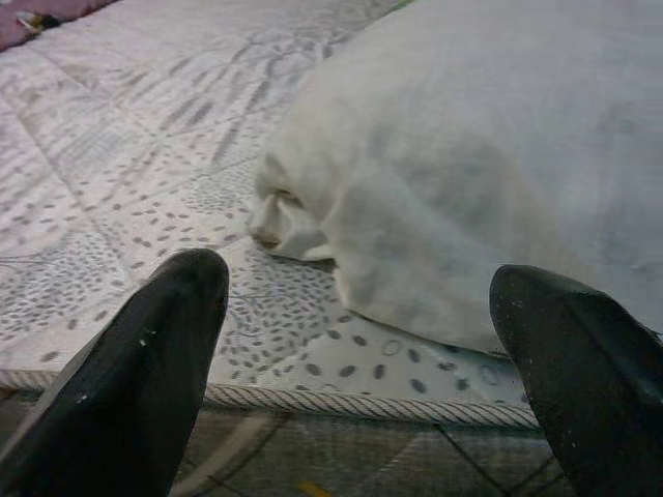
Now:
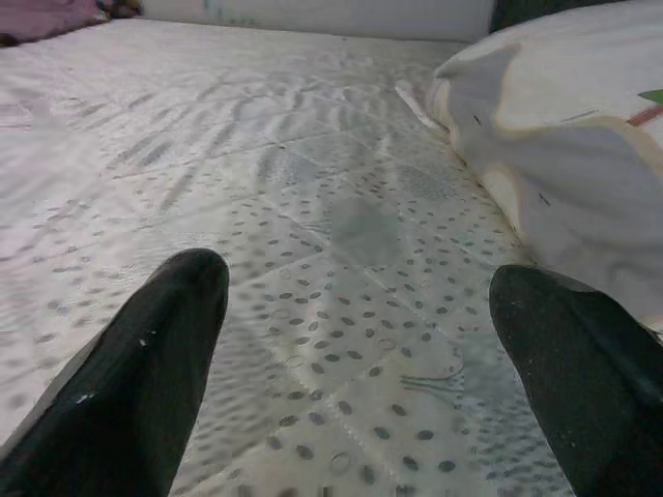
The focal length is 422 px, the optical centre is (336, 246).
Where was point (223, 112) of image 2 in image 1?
[257, 70]
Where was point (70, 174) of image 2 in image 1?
[130, 136]
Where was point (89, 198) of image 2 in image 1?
[150, 155]
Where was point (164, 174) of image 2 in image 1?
[211, 130]
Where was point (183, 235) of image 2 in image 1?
[237, 180]
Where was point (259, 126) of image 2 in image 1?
[292, 81]
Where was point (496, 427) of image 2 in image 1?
hidden
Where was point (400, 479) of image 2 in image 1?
[441, 356]
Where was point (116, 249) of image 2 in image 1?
[181, 194]
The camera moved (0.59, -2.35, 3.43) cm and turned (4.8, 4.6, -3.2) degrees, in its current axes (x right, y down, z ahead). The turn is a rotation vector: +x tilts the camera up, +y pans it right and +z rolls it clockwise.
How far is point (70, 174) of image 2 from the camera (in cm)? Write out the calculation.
Same point in image 1: (130, 136)
Lens distortion: small
With the camera's turn undone = (130, 136) rotated by (-4.8, -4.6, 3.2) degrees = (97, 157)
Parallax in x = 97 - 70 = 27 px
Pixels from centre = 97 - 336 = -239 px
Depth = (focal length * move right - pixels from centre * move ahead) / parallax = (422 * 0.59 - (-239) * 3.43) / 27 = (248.98 - (-819.77)) / 27 = 1068.75 / 27 = 39.6 cm
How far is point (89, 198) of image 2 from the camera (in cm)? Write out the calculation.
Same point in image 1: (150, 155)
Lens distortion: small
With the camera's turn undone = (150, 155) rotated by (-4.8, -4.6, 3.2) degrees = (116, 177)
Parallax in x = 116 - 89 = 27 px
Pixels from centre = 116 - 336 = -220 px
Depth = (focal length * move right - pixels from centre * move ahead) / parallax = (422 * 0.59 - (-220) * 3.43) / 27 = (248.98 - (-754.6)) / 27 = 1003.58 / 27 = 37.2 cm
